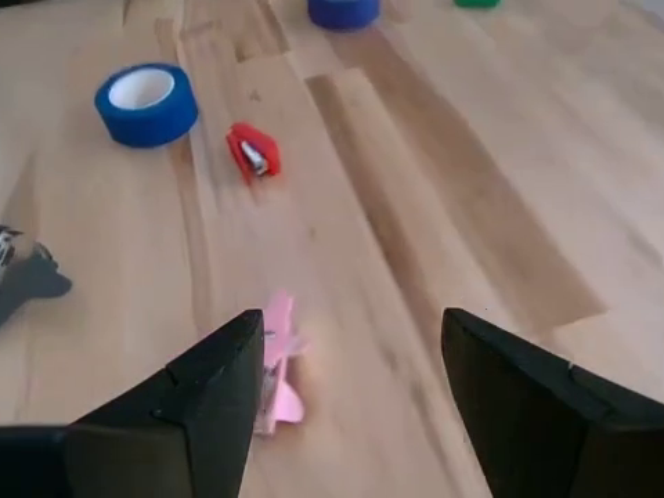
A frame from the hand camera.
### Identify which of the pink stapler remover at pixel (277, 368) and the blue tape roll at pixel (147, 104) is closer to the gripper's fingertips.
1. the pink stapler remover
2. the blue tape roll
1.

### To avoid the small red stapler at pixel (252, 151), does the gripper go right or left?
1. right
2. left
1.

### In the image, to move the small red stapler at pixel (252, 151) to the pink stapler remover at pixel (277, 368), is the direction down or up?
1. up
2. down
2.

